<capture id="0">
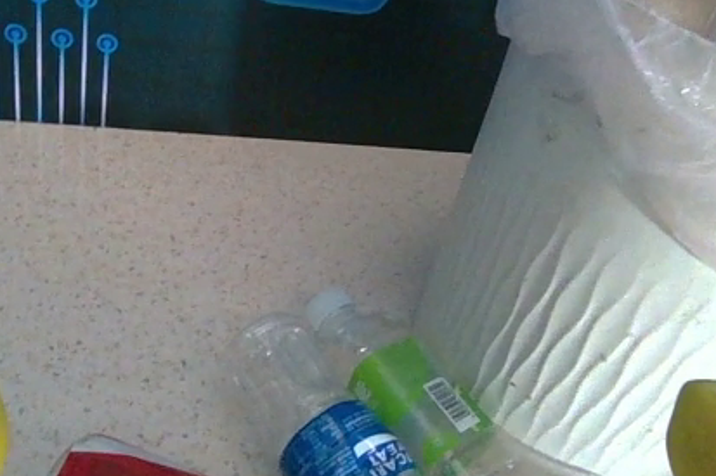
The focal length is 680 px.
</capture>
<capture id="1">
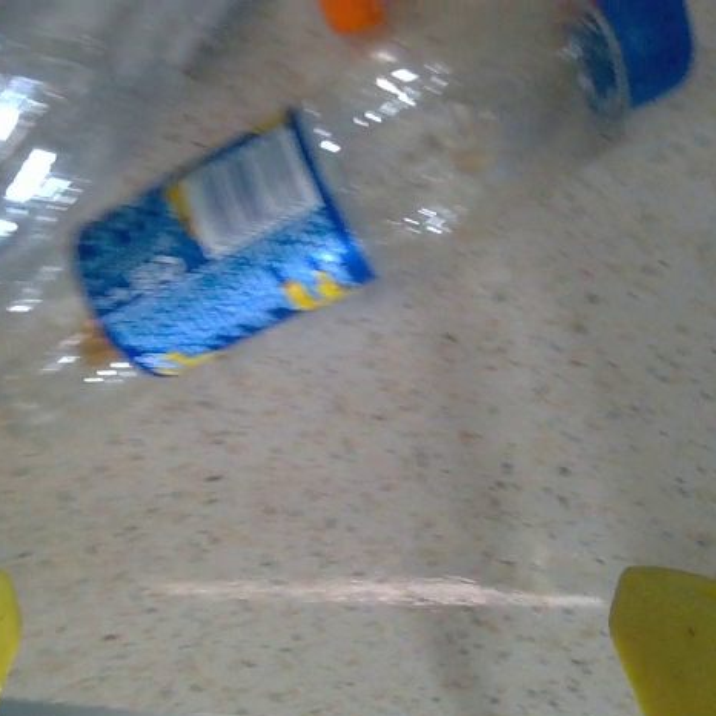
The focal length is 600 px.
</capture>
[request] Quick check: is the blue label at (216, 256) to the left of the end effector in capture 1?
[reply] yes
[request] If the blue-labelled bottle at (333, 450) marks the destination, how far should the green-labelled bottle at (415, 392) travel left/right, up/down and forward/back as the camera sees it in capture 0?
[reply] 48 mm left, 15 mm down and 46 mm back
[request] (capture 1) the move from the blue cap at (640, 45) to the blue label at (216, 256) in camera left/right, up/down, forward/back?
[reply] 107 mm left, 50 mm down and 14 mm forward
